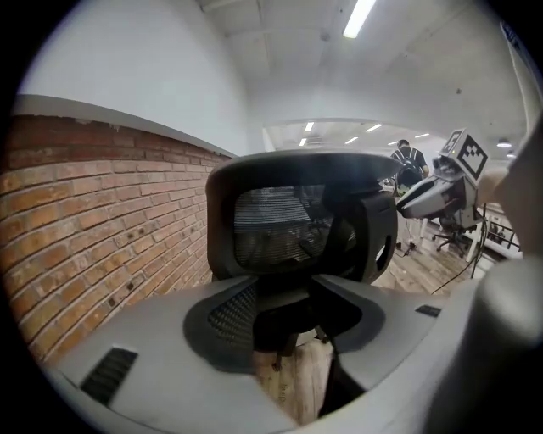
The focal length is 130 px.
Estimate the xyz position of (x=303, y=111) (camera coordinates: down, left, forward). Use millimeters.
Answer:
(-1720, -430, 1787)

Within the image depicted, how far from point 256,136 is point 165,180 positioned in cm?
171.1

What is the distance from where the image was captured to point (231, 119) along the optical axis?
1138 millimetres

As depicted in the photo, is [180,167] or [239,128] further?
[239,128]

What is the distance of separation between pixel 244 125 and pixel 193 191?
4.526 feet

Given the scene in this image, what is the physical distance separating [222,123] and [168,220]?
955 mm

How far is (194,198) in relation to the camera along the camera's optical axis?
31.55 inches

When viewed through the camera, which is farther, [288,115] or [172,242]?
[288,115]

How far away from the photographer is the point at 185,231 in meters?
0.680

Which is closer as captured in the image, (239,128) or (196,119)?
(196,119)

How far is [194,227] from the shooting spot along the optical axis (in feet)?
2.530

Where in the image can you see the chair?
(279, 225)

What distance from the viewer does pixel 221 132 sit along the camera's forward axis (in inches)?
37.06

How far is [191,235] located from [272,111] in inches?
86.52

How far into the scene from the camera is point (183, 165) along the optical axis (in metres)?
0.695

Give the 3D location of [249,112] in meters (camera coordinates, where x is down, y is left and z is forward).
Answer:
(-1.719, 0.467, 1.802)

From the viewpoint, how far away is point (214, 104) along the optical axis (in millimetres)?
794

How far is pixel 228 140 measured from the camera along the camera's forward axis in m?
1.096
